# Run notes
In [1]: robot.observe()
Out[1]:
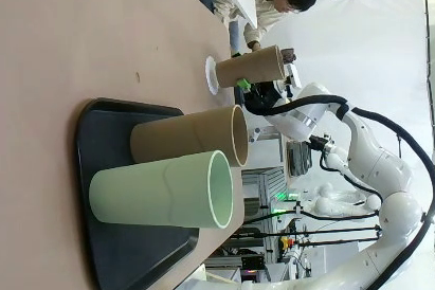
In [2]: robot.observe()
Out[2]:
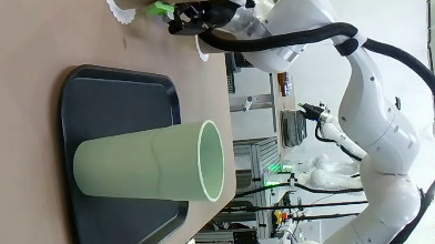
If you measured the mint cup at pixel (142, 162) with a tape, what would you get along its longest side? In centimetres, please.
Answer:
18 cm.
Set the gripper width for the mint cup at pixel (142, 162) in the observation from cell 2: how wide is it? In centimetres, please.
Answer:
7 cm.
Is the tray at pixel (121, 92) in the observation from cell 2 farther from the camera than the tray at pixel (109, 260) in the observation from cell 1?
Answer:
Yes.
